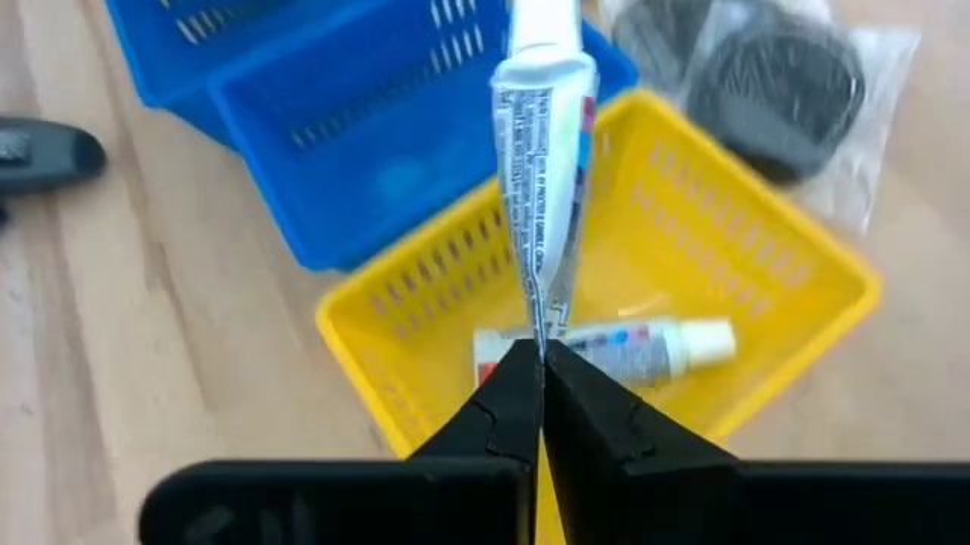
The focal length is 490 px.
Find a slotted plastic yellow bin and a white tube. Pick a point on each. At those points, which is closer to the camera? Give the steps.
Slotted plastic yellow bin: at (702, 249), depth ≈ 20.3 cm
White tube: at (543, 80), depth ≈ 10.9 cm
Compare the depths: 10.9 < 20.3
Closer to the camera: white tube
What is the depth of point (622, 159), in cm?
21.1
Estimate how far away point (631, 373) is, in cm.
18.2
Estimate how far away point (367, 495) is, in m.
0.04
